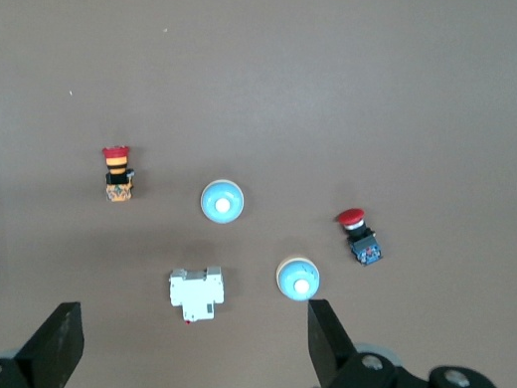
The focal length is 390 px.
1. How much lateral travel brings the tool tip in line with the red button at pixel (351, 216)? Reply in plain English.
Taken left-right from the claw, the red button at pixel (351, 216) is located 205 millimetres to the right.
2. Measured only along the gripper's pointing direction, how far away from the fingertips is the red button at pixel (351, 216)? Reply in plain English.
The gripper's remaining advance to be level with the red button at pixel (351, 216) is 387 millimetres.
